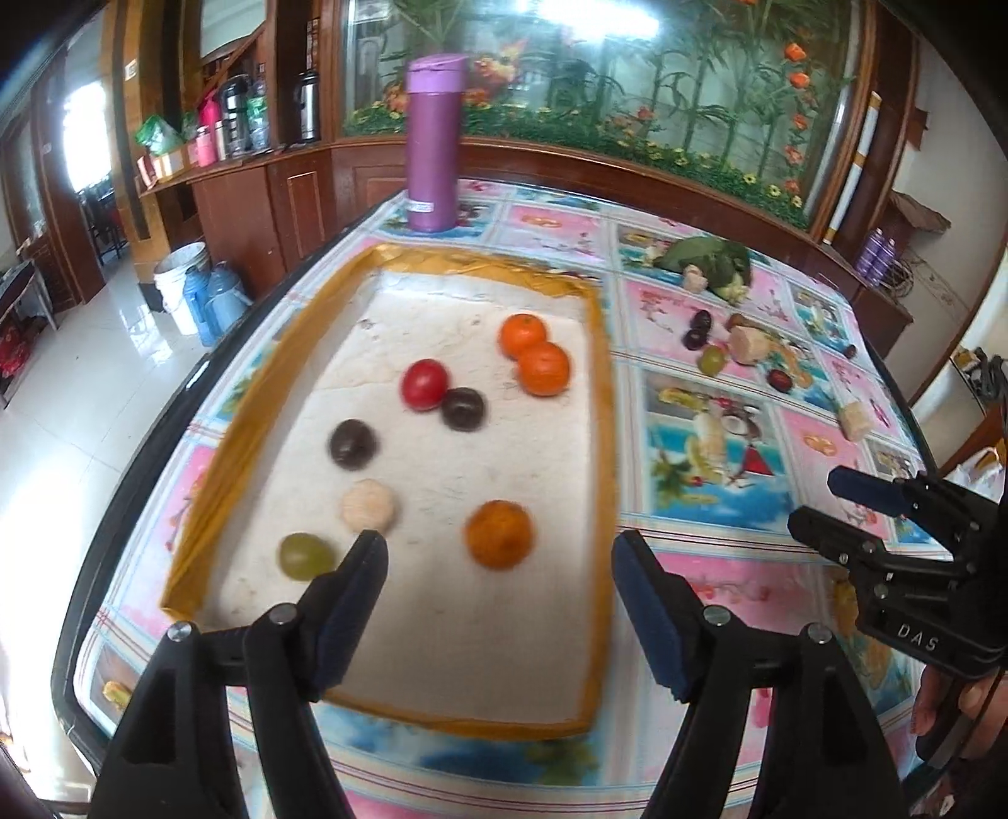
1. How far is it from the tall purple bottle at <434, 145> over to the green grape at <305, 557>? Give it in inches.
15.9 in.
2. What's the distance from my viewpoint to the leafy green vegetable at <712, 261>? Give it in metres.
0.372 m.
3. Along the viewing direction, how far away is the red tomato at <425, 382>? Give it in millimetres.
219 mm.
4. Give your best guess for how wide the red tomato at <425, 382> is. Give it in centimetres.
2.8 cm.
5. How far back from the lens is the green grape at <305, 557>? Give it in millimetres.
154 mm.
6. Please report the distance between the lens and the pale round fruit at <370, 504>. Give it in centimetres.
17.6 cm.
